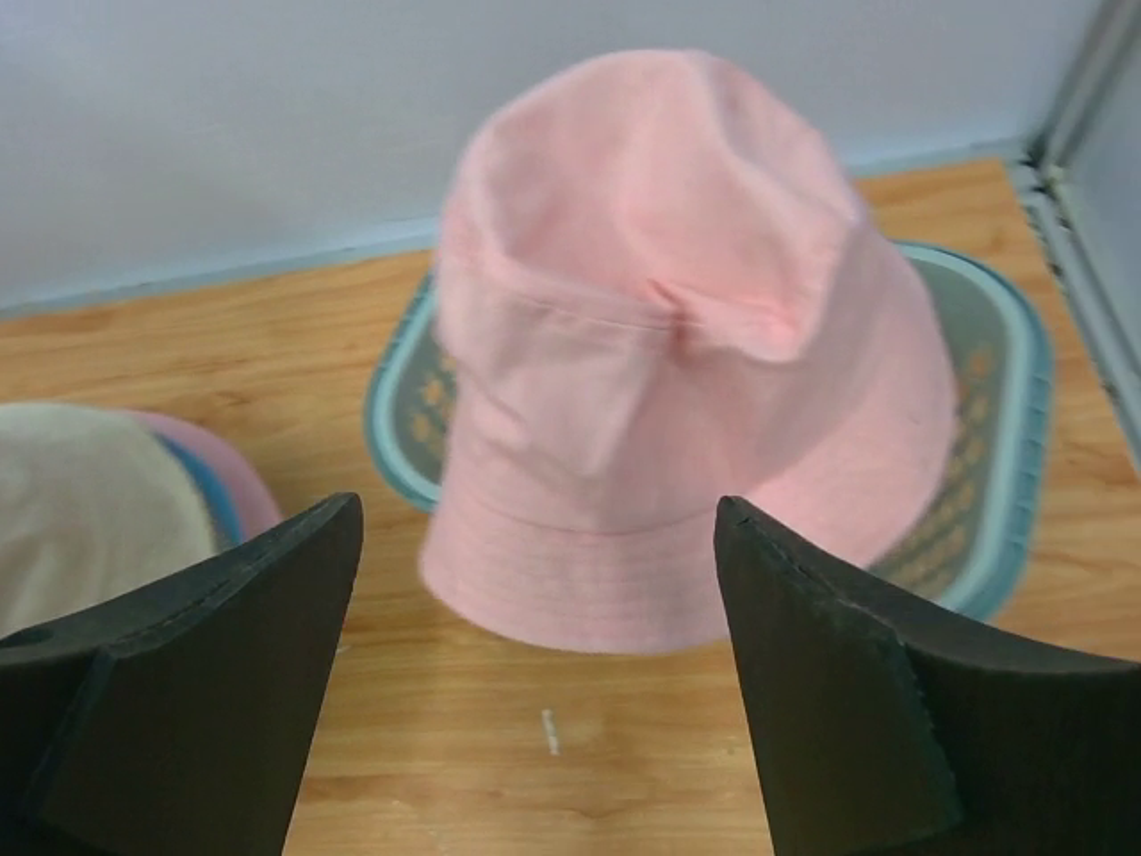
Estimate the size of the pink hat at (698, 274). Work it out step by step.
Physical size ≈ 21.1 cm
Edges: (679, 647), (710, 58)
Apparent size = sqrt((710 - 679)^2 + (647 - 58)^2) = 590 px
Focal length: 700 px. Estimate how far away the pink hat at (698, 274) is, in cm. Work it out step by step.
Distance from the camera = focal length * physical size / apparent size = 700 * 21.1 / 590 = 25.0 cm
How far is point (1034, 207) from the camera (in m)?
0.539
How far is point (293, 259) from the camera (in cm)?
66.4
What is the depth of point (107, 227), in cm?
64.1
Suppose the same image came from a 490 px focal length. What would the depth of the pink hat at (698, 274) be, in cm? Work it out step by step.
Distance from the camera = focal length * physical size / apparent size = 490 * 21.1 / 590 = 17.5 cm
